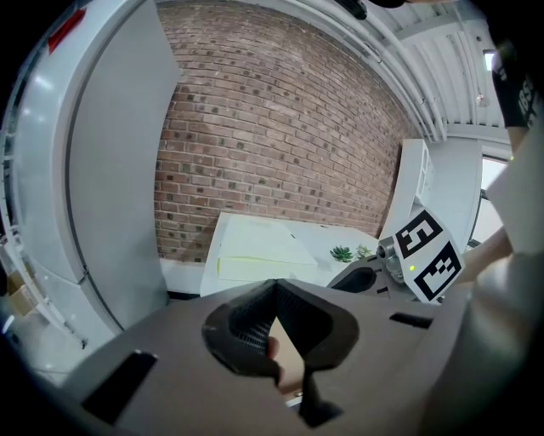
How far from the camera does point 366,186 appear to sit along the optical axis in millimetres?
1091

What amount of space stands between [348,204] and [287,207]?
609mm

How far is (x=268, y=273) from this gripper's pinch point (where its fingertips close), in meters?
0.194

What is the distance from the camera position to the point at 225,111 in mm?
591

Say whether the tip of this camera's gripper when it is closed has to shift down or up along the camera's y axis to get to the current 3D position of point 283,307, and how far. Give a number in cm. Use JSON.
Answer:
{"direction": "down", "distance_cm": 1.9}

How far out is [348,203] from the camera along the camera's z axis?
1.072 metres

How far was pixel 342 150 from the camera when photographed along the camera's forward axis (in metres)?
0.888

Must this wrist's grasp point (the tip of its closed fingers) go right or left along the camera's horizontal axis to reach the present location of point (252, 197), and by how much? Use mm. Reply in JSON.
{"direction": "left", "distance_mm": 141}

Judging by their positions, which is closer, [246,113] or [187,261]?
[246,113]

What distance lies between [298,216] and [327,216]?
0.929ft

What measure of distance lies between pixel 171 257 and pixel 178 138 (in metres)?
0.771

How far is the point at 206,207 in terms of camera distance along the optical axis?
0.730m

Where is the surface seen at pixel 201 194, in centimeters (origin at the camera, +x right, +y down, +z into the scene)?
(-42.6, -13.2, 69.7)

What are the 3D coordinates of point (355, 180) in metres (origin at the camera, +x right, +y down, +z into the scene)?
(0.743, -0.323, 1.022)

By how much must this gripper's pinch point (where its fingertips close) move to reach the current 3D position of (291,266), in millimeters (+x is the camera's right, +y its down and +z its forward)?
(37, 65, 185)

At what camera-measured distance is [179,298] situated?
0.800m

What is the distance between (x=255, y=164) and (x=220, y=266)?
2.119 ft

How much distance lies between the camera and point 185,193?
666 millimetres

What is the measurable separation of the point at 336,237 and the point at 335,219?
339mm

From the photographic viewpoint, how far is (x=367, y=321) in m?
0.040

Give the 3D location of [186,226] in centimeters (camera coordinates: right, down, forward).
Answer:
(-54.7, 6.4, 72.3)

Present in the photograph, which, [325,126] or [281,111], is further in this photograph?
[325,126]

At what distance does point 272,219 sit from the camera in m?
0.867

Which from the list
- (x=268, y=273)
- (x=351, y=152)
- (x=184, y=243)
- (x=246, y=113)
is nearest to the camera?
(x=268, y=273)

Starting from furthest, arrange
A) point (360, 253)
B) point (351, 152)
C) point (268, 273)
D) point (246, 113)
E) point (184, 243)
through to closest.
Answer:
point (351, 152)
point (184, 243)
point (246, 113)
point (360, 253)
point (268, 273)

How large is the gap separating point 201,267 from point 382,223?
2.037m
